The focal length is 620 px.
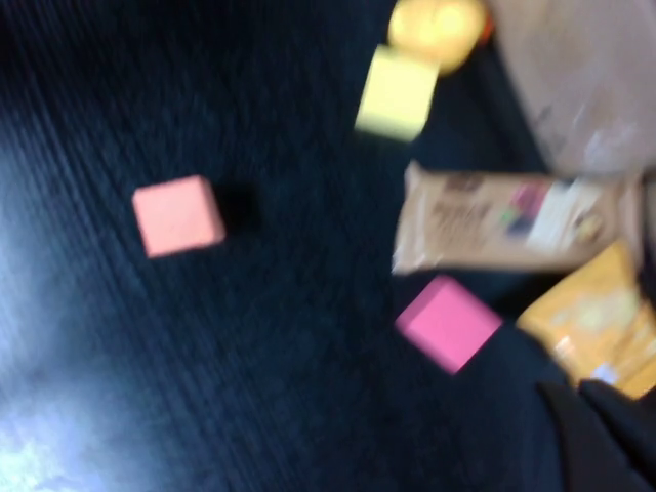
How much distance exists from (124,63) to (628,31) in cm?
26.3

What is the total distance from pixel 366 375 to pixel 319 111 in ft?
0.518

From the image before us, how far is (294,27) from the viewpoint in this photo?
365 millimetres

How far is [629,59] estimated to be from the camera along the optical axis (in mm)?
272

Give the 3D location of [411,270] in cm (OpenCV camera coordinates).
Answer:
(5.1, 0.6, 36.8)

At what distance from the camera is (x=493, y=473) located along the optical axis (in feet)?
1.207

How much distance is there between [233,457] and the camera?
364 mm

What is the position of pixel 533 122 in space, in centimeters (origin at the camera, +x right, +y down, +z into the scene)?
(12.0, -7.9, 36.3)

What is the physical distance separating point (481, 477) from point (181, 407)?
0.590ft

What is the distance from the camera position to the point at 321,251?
36.4cm

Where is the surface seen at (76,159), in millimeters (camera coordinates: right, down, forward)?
(-143, -57, 359)

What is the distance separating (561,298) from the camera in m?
0.356

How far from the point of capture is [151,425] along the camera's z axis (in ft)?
1.185

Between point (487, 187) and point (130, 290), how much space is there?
0.216 metres

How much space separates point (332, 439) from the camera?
0.366 meters

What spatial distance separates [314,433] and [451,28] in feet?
0.797

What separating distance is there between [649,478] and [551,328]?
0.297m

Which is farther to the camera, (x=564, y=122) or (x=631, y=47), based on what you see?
(x=564, y=122)

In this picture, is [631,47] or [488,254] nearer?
[631,47]

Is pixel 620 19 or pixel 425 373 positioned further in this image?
pixel 425 373

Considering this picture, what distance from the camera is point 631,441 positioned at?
0.089m
